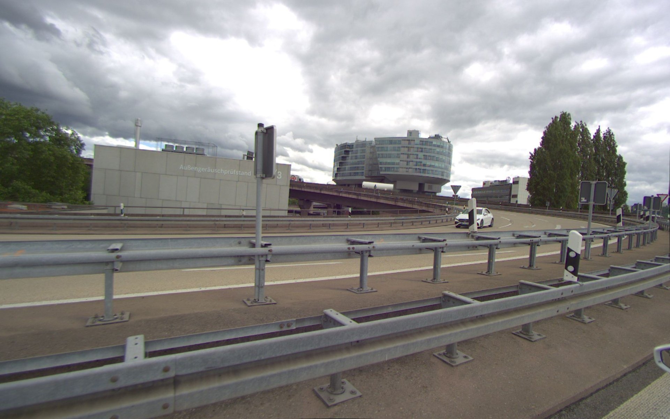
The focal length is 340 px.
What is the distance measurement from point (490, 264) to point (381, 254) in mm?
2173

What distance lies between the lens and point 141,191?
6150 cm

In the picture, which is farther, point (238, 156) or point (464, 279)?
point (238, 156)

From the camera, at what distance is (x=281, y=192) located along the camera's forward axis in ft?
214

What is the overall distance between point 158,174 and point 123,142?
1393cm

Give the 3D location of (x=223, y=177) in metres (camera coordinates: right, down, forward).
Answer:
(-21.11, -6.20, 63.60)

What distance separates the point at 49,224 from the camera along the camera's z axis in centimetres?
1555

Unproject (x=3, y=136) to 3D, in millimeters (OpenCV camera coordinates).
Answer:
(-39014, -8519, 40144)

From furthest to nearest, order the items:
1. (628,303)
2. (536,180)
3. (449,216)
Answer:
(536,180) > (449,216) > (628,303)

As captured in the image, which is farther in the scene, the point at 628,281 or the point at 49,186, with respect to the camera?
the point at 49,186

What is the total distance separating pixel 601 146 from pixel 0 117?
97.0m

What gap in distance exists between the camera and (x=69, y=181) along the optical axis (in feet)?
159

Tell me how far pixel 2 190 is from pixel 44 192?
391 cm

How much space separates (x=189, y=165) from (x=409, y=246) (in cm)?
6481

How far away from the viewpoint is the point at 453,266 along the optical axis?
6.18 m

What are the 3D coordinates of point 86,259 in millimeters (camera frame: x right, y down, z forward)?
(-2045, 369, 2801)

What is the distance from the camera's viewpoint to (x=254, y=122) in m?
3.40

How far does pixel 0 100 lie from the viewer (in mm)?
43517

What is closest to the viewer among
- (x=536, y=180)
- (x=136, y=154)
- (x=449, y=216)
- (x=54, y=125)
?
(x=449, y=216)

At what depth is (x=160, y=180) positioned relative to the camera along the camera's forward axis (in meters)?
61.9

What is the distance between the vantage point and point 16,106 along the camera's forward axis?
41.1 metres

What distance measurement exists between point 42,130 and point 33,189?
24.7 feet

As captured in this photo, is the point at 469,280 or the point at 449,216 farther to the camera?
the point at 449,216
